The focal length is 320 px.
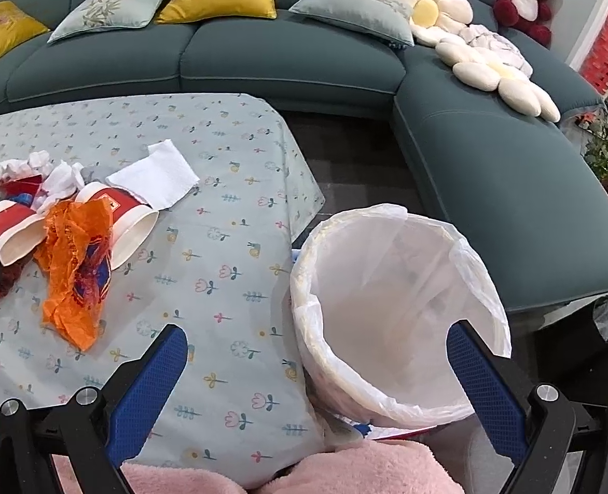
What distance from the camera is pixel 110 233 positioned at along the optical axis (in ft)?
0.880

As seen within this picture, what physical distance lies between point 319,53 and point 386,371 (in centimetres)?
86.8

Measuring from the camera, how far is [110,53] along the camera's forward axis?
72.3cm

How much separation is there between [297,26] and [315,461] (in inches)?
43.68

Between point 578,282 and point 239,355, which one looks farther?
point 578,282

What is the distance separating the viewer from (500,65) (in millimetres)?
918

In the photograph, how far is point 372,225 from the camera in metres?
0.388

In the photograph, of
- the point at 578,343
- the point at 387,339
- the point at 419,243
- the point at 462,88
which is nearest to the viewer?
the point at 419,243

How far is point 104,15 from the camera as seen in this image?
0.719m

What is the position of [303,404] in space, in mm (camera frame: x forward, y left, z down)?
(269, 1, 143)

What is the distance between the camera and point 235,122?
1.588ft

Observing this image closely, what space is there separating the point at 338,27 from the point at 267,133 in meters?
0.747

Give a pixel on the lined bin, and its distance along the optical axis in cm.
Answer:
[400, 310], 47.8 cm

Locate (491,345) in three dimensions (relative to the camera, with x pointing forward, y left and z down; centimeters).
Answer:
(30.9, -21.1, 11.4)

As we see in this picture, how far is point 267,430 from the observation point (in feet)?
0.815

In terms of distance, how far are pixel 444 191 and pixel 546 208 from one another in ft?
0.826

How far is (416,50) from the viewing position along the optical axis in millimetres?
979

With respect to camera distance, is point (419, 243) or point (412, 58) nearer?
point (419, 243)
